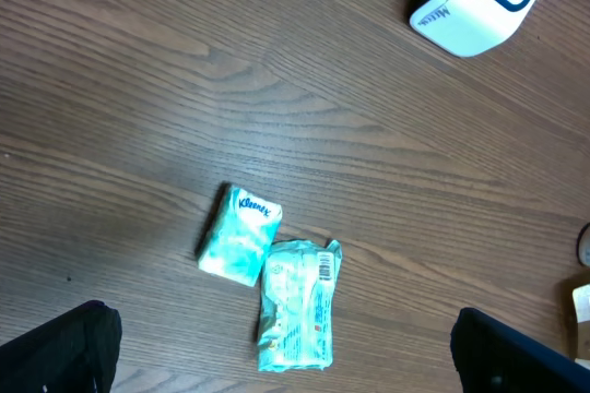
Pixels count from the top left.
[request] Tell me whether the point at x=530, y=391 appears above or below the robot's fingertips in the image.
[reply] below
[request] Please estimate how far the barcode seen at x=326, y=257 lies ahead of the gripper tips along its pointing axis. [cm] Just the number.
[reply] 20.3
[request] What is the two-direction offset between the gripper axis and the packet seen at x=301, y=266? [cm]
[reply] right by 1.8 and down by 12.7
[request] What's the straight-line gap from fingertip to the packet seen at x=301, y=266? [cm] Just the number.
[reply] 23.0
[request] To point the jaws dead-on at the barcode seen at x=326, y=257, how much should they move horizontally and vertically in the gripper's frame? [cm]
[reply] right by 4.2 and down by 12.5
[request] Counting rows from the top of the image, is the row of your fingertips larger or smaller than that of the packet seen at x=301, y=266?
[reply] larger
